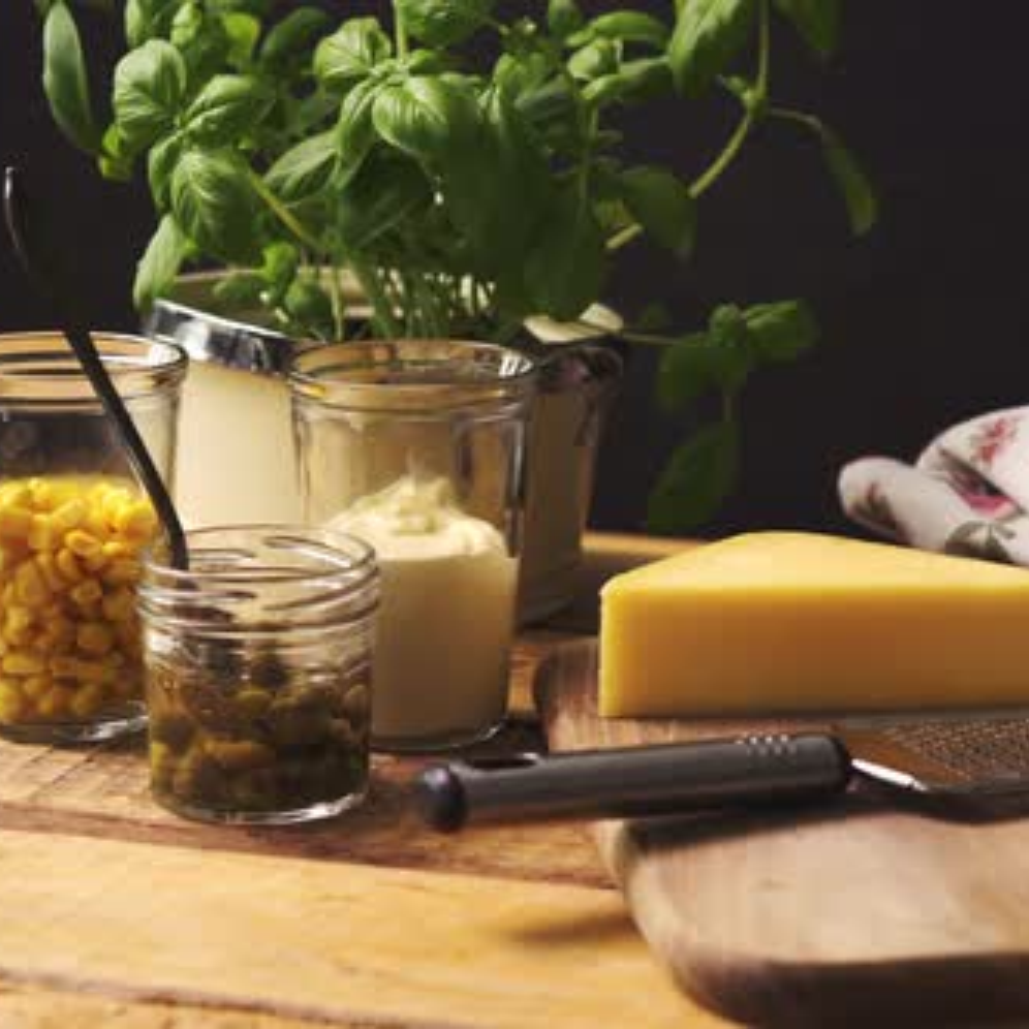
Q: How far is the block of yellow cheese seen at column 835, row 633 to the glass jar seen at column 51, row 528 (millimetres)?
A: 224
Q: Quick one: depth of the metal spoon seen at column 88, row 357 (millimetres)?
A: 1016
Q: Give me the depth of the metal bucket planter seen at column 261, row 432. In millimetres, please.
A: 1141
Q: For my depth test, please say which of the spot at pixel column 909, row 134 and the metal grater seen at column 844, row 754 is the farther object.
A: spot at pixel column 909, row 134
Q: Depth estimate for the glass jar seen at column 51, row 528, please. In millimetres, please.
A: 1037
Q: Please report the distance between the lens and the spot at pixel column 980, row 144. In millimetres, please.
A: 1482
